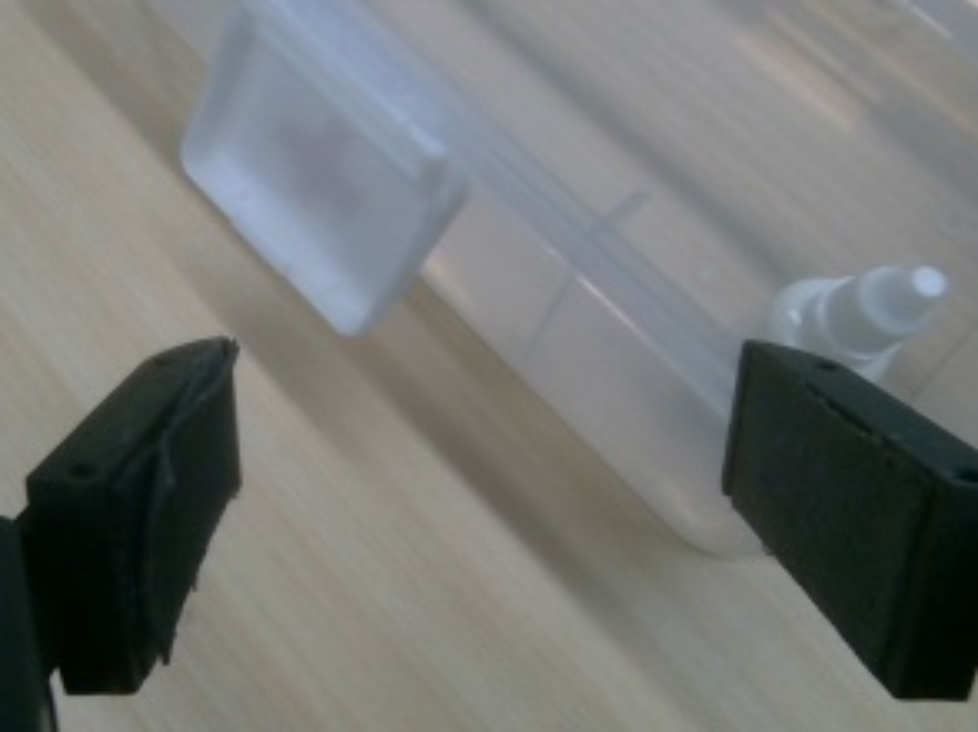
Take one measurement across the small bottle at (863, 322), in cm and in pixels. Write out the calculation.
Physical size ≈ 3.5 cm
Endpoints: (770, 322), (926, 322)
Size in pixels = 926 - 770 = 156 px
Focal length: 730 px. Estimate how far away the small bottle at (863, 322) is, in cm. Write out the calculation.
Distance from the camera = focal length * physical size / size in pixels = 730 * 3.5 / 156 = 16.4 cm
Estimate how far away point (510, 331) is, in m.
0.229
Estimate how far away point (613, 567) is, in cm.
20.8
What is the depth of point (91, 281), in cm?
23.1
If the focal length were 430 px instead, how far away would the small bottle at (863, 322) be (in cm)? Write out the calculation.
Distance from the camera = focal length * physical size / size in pixels = 430 * 3.5 / 156 = 9.6 cm
